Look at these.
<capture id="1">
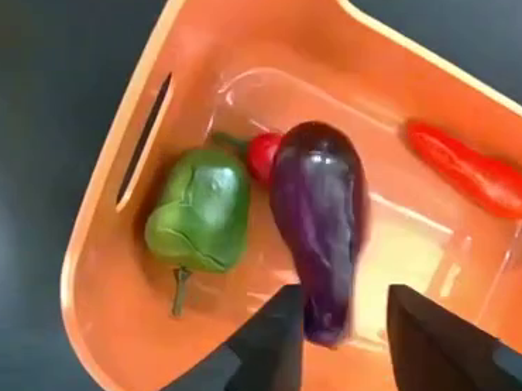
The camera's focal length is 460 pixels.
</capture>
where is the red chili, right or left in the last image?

right

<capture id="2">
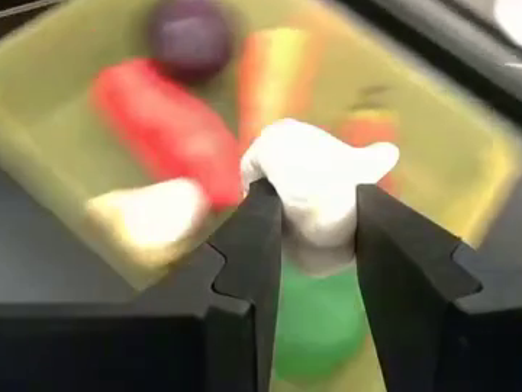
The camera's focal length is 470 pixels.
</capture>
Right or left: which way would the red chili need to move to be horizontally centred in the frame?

right

